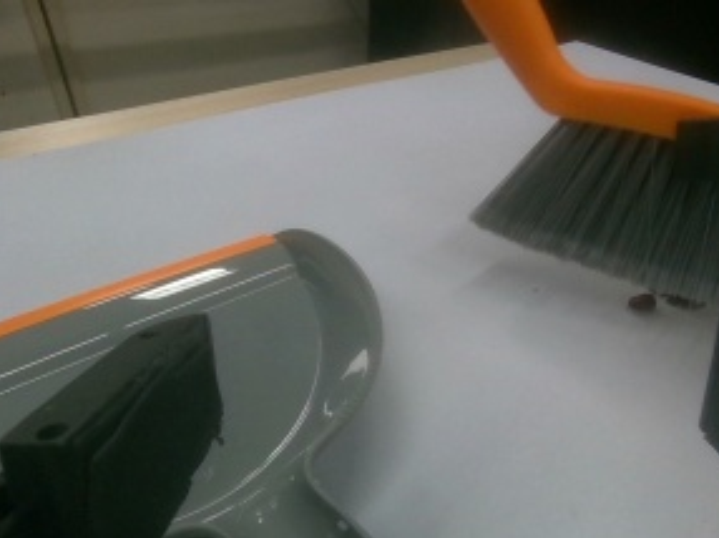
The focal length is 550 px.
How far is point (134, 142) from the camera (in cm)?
36.1
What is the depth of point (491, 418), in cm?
20.7
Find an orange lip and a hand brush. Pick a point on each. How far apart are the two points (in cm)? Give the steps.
Orange lip: pixel (104, 295), depth: about 23.5 cm
Hand brush: pixel (594, 204), depth: about 23.0 cm
Gap across the image: about 21.4 cm
Depth gap = 23.5 - 23.0 = 0.5 cm
Distance = sqrt(gap across the image^2 + depth gap^2) = sqrt(21.4^2 + 0.5^2) = 21.4 cm
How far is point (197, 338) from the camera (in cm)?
8.1
